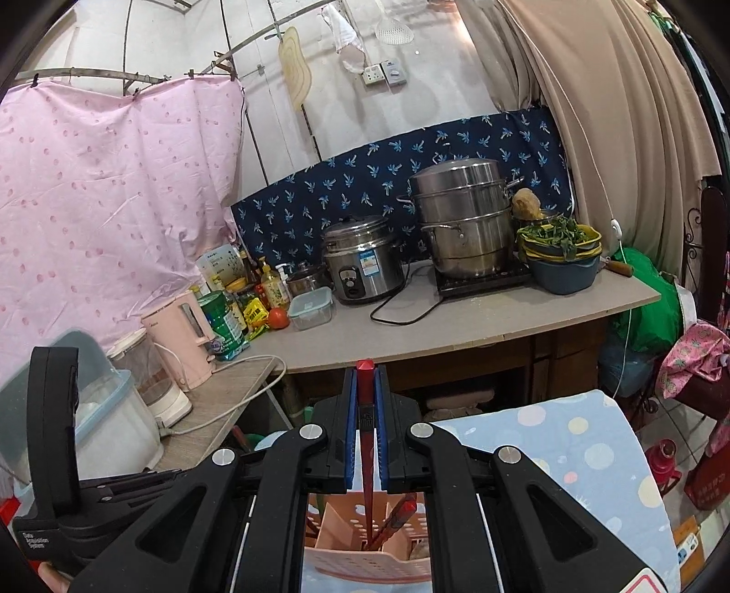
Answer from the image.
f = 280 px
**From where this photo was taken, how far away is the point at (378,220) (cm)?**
Approximately 88 centimeters.

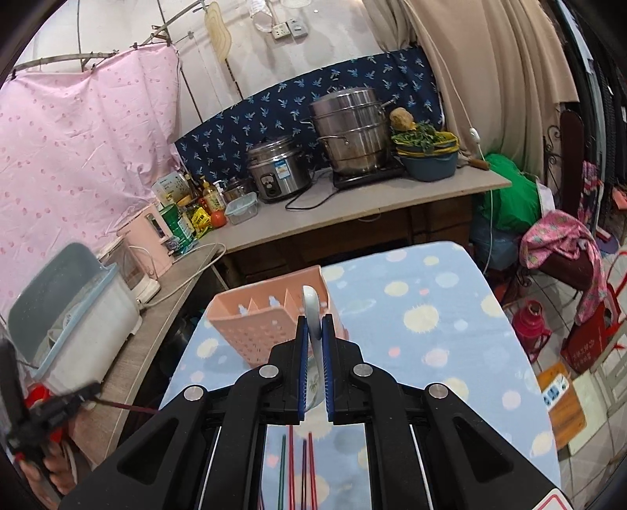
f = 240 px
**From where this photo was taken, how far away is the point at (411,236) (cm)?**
Approximately 90 centimeters.

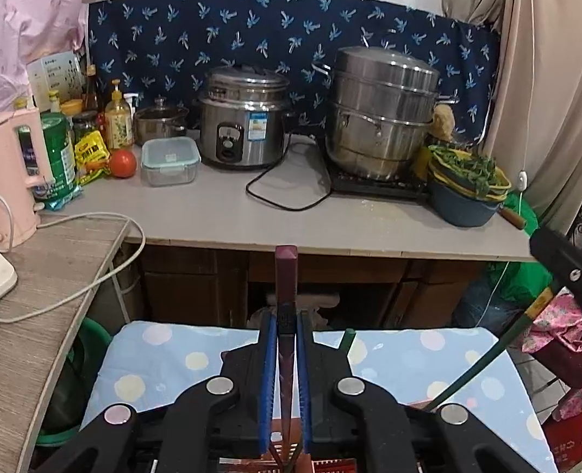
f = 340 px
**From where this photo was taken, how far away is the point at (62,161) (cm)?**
Approximately 62 centimeters.

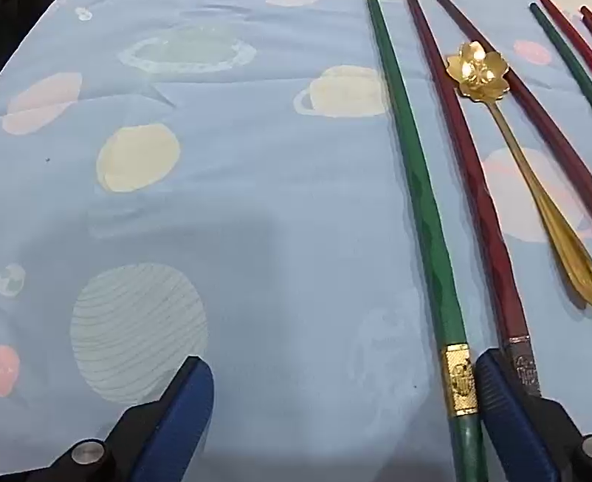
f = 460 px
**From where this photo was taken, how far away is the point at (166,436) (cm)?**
Approximately 9 centimeters.

